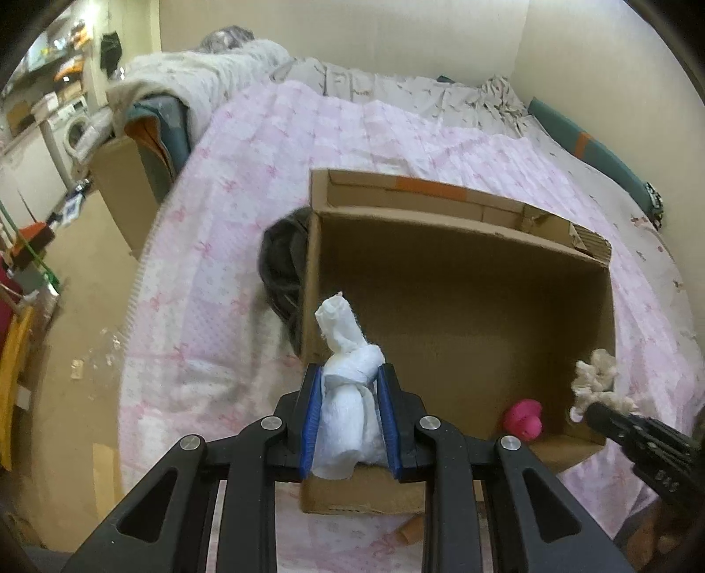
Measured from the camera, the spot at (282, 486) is 18.2cm away.
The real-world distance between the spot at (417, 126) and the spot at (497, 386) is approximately 67.2cm.
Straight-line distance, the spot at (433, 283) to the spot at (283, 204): 25.7cm.
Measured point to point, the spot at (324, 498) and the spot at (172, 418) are 16.8cm apart.
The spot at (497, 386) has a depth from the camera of 24.0cm.
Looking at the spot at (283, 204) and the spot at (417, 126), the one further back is the spot at (417, 126).
